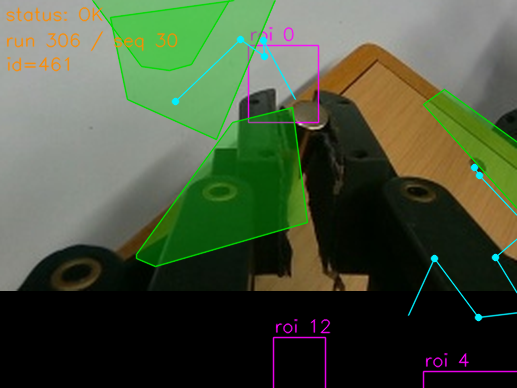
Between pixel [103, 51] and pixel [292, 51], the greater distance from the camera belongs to pixel [292, 51].
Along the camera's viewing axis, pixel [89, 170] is 12.9 centimeters out.
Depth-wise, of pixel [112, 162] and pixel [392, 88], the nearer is pixel [112, 162].
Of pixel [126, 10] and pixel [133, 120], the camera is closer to pixel [133, 120].
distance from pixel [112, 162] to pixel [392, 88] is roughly 10.1 centimeters
